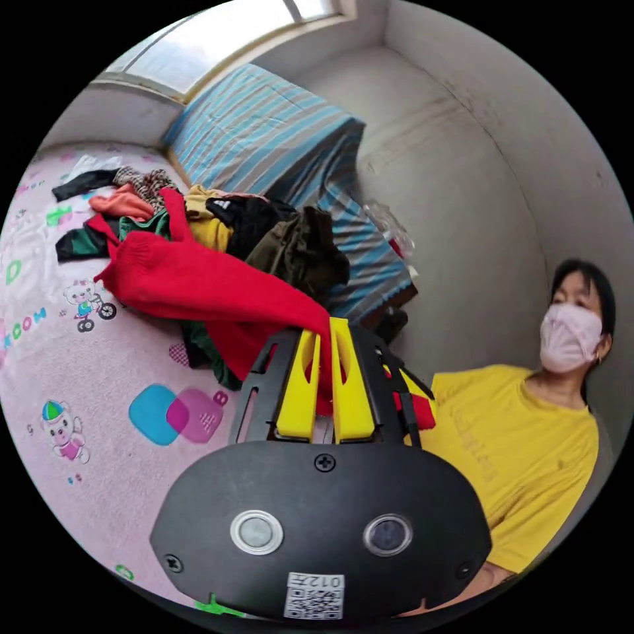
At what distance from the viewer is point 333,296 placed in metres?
1.02

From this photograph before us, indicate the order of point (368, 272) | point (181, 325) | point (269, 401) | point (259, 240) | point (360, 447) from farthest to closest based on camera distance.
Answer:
point (368, 272) > point (259, 240) > point (181, 325) > point (269, 401) > point (360, 447)

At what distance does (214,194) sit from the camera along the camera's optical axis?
62.0 cm

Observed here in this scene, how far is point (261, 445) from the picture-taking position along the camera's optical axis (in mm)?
50

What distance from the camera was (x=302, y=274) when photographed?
0.73 metres

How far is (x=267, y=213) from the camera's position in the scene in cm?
66.4

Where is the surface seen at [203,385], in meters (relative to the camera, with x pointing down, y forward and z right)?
(0.152, 0.386, -0.280)

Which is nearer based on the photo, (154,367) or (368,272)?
(154,367)

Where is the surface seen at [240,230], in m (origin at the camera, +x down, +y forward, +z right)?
(-0.334, 0.595, -0.287)

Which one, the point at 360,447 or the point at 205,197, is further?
the point at 205,197

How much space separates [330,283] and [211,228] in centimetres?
54.4

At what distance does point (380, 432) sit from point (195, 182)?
1116mm

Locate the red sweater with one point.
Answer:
[199,287]

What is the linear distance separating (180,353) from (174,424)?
177 millimetres

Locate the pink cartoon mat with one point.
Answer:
(100,395)

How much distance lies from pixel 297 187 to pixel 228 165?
36.5cm

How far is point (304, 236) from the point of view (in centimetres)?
66.9

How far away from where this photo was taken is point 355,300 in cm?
102.1

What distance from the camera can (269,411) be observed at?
0.07m
